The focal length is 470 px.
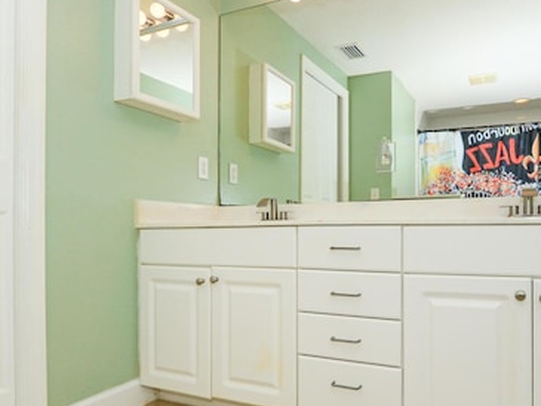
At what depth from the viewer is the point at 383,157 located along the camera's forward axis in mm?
2078

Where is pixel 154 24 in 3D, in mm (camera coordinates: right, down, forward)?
(-491, -769, 2085)

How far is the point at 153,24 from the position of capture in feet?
6.82

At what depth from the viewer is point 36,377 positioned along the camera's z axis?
167 cm

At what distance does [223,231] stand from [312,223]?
0.39 m

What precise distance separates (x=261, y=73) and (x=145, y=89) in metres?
0.66

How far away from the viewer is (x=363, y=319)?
1.61 m

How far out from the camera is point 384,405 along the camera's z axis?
5.09ft

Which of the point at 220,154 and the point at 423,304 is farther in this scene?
the point at 220,154

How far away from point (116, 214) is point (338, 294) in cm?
97

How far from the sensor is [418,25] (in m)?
2.07

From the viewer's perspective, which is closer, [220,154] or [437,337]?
[437,337]

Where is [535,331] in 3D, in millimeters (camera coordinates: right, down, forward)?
(783, 378, 1347)

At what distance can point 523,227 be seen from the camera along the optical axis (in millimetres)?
1382

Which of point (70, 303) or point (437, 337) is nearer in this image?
point (437, 337)

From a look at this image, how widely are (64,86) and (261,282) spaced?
3.35 ft

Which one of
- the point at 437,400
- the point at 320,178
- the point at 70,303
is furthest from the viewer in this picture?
the point at 320,178

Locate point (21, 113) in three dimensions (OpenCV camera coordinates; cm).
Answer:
(-83, -30, 167)

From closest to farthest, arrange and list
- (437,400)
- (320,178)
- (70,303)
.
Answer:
(437,400) → (70,303) → (320,178)

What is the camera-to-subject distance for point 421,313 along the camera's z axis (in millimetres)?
1509

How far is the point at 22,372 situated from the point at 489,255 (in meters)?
1.57

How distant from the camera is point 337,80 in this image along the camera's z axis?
87.2 inches

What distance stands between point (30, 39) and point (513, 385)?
6.30 feet
